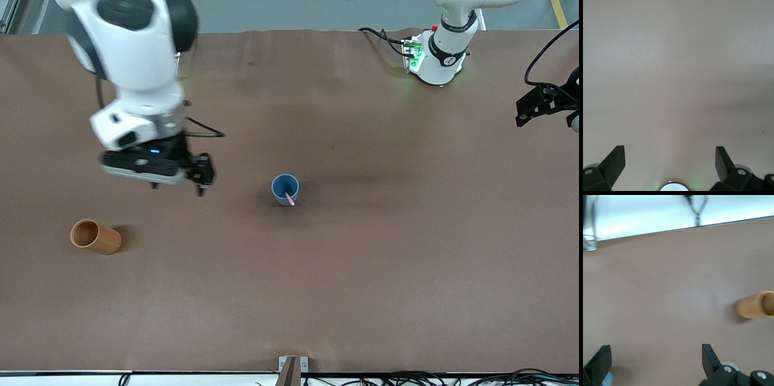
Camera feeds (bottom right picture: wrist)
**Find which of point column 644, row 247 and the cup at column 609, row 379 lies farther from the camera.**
Point column 644, row 247.

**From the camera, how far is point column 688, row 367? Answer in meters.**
0.534 meters.

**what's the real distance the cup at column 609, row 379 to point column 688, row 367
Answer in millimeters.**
263 millimeters.

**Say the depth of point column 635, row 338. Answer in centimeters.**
53.0 centimeters.

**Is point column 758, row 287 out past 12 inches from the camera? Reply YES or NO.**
YES.

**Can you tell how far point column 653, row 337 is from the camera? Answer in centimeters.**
53.8 centimeters.

